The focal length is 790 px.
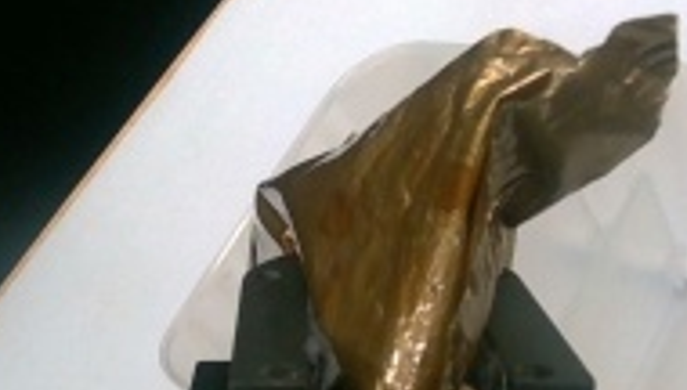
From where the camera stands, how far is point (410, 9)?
420 mm

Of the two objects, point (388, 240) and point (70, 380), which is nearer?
point (388, 240)

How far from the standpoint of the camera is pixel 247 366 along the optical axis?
8.0cm

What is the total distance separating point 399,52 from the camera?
25.5 cm

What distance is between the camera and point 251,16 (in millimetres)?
487

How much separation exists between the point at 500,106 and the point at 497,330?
0.081ft

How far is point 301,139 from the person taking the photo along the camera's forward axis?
25.4 cm

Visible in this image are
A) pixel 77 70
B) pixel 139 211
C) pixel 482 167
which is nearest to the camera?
pixel 482 167

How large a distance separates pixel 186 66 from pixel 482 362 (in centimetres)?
43.2

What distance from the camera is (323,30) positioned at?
445 mm

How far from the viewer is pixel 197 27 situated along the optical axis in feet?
1.78

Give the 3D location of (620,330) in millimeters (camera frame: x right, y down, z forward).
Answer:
(90, 45, 259)

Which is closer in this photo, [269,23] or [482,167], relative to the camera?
[482,167]

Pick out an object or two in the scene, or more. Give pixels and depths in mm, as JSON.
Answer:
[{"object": "foil packet", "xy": [410, 294], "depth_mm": 83}]

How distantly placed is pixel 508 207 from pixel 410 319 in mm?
18

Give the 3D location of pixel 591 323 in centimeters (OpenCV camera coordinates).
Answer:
(8.2, 4.3, 26.2)

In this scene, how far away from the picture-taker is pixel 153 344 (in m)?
0.36
